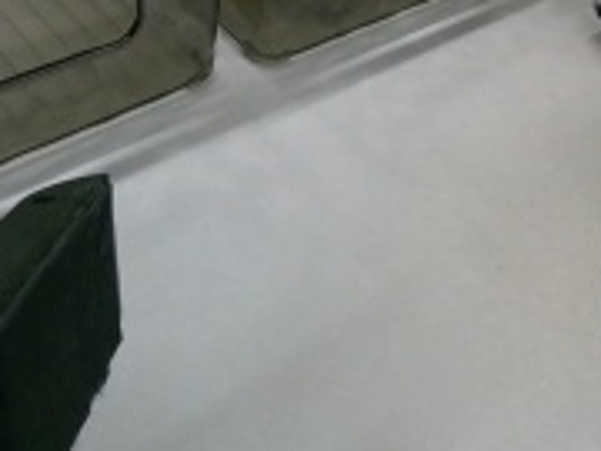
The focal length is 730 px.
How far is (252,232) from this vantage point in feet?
0.712

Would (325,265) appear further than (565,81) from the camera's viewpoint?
No

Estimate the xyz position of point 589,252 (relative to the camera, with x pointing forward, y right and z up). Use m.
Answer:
(0.233, 0.093, -0.008)

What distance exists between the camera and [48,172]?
219mm

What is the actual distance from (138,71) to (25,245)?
157 millimetres

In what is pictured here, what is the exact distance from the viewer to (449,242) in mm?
226

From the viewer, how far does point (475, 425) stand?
7.50 inches

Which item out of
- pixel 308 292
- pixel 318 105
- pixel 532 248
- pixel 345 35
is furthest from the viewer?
pixel 345 35

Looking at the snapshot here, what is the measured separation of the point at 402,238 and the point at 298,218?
33 millimetres

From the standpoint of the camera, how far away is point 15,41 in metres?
0.240

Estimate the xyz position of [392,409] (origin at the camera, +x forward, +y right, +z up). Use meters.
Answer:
(0.190, 0.024, -0.047)

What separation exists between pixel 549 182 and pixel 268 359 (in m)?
0.121

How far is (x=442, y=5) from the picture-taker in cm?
30.7

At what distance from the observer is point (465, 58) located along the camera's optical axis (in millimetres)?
286

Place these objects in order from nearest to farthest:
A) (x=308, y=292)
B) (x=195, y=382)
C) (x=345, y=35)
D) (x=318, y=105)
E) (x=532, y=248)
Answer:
1. (x=195, y=382)
2. (x=308, y=292)
3. (x=532, y=248)
4. (x=318, y=105)
5. (x=345, y=35)

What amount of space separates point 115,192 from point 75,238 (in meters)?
0.140

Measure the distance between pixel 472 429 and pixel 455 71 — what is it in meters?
0.145

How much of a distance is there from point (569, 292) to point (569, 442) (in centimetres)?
4.8

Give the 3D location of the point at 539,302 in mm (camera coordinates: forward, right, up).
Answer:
(218, 71, -23)

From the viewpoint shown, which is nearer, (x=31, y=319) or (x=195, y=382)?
(x=31, y=319)

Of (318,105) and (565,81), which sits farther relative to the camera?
(565,81)

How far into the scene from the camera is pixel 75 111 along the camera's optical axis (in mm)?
219

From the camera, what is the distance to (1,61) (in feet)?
0.766
